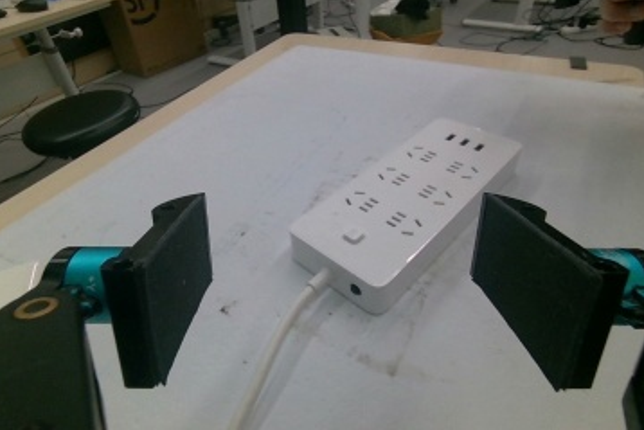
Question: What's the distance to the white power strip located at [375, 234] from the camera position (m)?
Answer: The distance between the lens and the white power strip located at [375, 234] is 0.276 m.

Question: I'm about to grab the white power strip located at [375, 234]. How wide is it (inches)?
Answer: Width-wise, the white power strip located at [375, 234] comes in at 3.5 in.

